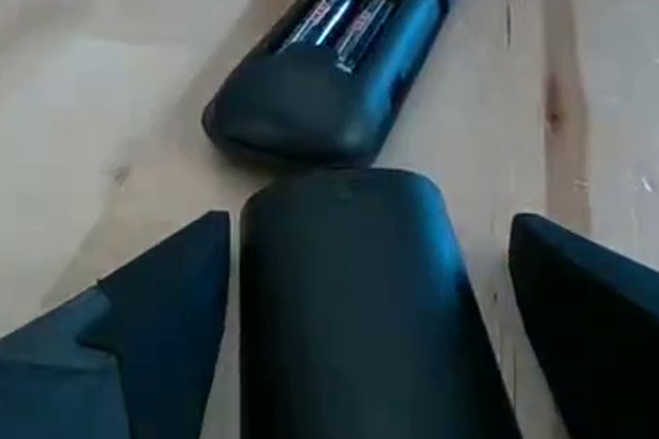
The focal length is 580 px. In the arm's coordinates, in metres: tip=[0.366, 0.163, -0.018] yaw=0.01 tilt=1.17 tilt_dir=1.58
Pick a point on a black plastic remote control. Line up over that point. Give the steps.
Black plastic remote control: pixel (357, 31)
Where the gripper would land: (387, 242)
Gap right in the picture ≈ -0.003 m
Gap up in the picture ≈ 0.055 m
Picture right, in the arm's axes = (cos(yaw), sin(yaw)) = (cos(0.01), sin(0.01)) = (1.000, 0.010)
Picture up, in the arm's axes = (-sin(yaw), cos(yaw)) = (-0.010, 1.000)
Move = gap right × picture right + gap up × picture up = -0.003 × (1.000, 0.010) + 0.055 × (-0.010, 1.000) = (-0.004, 0.055) m
New position = tip + move = (0.366, 0.163) + (-0.004, 0.055) = (0.362, 0.218) m
Distance to move = √((-0.004)² + 0.055²) = 0.055 m
Lined up to begin with (within 0.02 m)? 0.055 ≥ 0.02, so no
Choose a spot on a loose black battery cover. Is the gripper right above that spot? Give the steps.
Loose black battery cover: pixel (357, 294)
Where the gripper would land: (387, 242)
Gap right in the picture ≈ -0.006 m
Gap up in the picture ≈ -0.017 m
Picture right, in the arm's axes = (cos(yaw), sin(yaw)) = (cos(0.01), sin(0.01)) = (1.000, 0.010)
Picture up, in the arm's axes = (-sin(yaw), cos(yaw)) = (-0.010, 1.000)
Move = gap right × picture right + gap up × picture up = -0.006 × (1.000, 0.010) + (-0.017) × (-0.010, 1.000) = (-0.006, -0.017) m
New position = tip + move = (0.366, 0.163) + (-0.006, -0.017) = (0.360, 0.146) m
Distance to move = √((-0.006)² + (-0.017)²) = 0.018 m
Lined up (within 0.02 m)? 0.018 < 0.02, so yes
